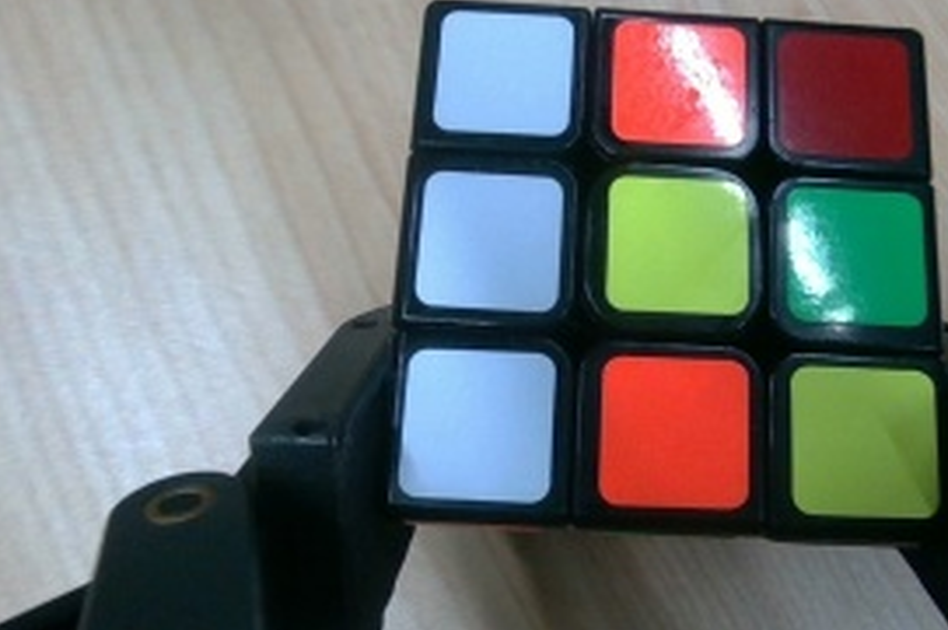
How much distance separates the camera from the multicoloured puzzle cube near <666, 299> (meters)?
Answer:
Approximately 0.070m.
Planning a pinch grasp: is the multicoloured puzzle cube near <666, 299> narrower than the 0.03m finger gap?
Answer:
no
